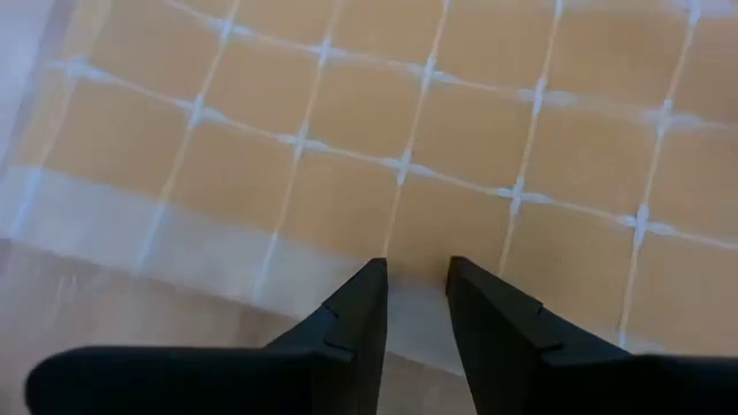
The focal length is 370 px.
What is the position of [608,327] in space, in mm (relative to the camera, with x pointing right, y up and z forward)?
(67, -33, 105)

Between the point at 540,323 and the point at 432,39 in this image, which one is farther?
the point at 432,39

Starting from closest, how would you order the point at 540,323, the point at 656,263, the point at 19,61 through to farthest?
the point at 540,323
the point at 656,263
the point at 19,61

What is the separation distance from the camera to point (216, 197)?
0.124 metres

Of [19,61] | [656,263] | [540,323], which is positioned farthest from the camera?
[19,61]

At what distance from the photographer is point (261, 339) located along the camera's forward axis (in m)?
0.116

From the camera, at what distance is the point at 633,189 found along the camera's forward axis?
109mm

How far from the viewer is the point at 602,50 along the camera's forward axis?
115mm

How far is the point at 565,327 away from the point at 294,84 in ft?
0.348

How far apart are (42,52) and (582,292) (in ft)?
0.676

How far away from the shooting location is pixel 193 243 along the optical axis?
0.403ft

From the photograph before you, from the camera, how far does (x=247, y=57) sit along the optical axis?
5.07 inches

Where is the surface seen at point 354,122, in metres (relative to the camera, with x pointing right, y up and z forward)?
(-0.006, 0.029, 0.121)

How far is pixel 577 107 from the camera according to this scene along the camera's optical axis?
114 mm

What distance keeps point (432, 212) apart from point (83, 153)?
12.5 centimetres

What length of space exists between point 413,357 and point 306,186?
62 millimetres

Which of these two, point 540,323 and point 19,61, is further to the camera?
point 19,61

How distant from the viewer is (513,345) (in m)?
0.063

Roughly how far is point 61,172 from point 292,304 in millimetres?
98

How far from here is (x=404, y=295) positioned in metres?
0.113

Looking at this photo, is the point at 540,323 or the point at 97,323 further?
the point at 97,323

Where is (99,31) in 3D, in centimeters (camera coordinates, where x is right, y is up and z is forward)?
(-10.2, 6.7, 13.8)

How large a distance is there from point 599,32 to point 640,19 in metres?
0.013
